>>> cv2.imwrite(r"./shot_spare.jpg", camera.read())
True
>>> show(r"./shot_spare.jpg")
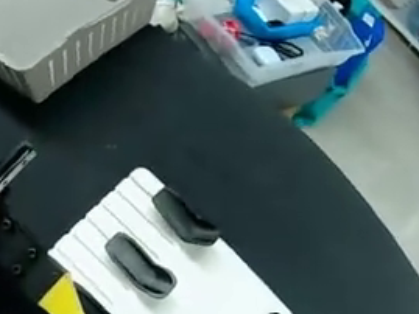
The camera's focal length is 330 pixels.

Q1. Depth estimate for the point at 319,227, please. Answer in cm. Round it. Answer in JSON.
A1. {"estimate_cm": 37}

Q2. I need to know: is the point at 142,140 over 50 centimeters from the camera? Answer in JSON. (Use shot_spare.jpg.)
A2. {"estimate": false}

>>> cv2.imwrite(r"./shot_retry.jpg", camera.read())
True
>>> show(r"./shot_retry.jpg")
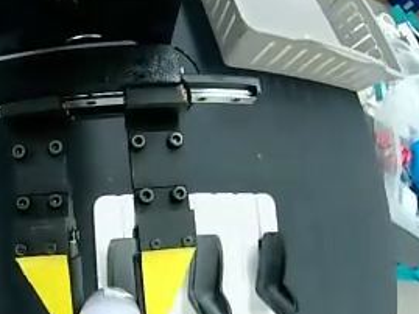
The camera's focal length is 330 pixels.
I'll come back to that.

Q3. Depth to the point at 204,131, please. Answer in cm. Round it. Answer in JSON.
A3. {"estimate_cm": 31}

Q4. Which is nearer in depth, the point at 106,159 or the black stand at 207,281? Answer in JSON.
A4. {"estimate": "black stand at 207,281"}

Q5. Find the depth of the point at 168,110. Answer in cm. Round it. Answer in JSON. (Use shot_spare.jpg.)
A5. {"estimate_cm": 38}

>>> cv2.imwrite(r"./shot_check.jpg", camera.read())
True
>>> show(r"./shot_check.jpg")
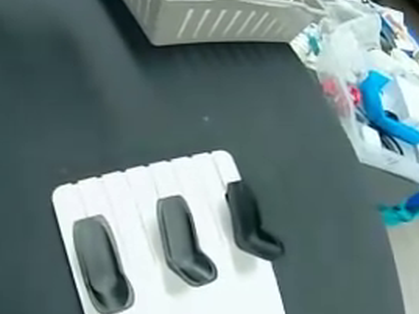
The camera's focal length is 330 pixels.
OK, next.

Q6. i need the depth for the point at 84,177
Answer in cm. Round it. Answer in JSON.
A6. {"estimate_cm": 25}

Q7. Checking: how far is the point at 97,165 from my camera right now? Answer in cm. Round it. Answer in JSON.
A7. {"estimate_cm": 26}

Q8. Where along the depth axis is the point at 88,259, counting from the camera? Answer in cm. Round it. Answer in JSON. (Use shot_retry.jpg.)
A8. {"estimate_cm": 23}

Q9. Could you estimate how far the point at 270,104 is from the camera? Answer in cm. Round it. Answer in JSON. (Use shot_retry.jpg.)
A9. {"estimate_cm": 35}

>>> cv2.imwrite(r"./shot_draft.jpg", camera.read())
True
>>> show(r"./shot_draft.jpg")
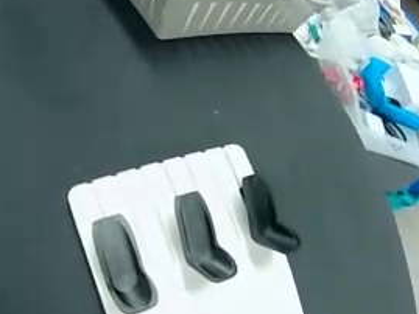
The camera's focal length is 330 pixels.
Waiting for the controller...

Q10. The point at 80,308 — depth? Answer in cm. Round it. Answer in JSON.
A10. {"estimate_cm": 20}

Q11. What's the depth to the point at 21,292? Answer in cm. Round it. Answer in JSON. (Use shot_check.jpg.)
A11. {"estimate_cm": 19}

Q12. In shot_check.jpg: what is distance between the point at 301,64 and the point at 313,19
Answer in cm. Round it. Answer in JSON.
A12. {"estimate_cm": 7}

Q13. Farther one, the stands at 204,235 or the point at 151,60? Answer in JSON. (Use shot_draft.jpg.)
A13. {"estimate": "point at 151,60"}

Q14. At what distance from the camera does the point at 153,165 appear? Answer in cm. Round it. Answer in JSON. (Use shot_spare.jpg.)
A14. {"estimate_cm": 34}

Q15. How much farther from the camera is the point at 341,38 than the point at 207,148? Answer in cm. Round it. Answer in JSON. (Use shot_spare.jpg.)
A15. {"estimate_cm": 33}

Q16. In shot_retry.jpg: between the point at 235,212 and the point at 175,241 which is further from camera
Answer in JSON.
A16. {"estimate": "point at 235,212"}

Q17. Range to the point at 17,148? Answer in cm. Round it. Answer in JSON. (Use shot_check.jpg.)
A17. {"estimate_cm": 24}

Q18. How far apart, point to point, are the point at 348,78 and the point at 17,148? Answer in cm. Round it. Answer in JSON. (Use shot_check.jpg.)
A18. {"estimate_cm": 74}

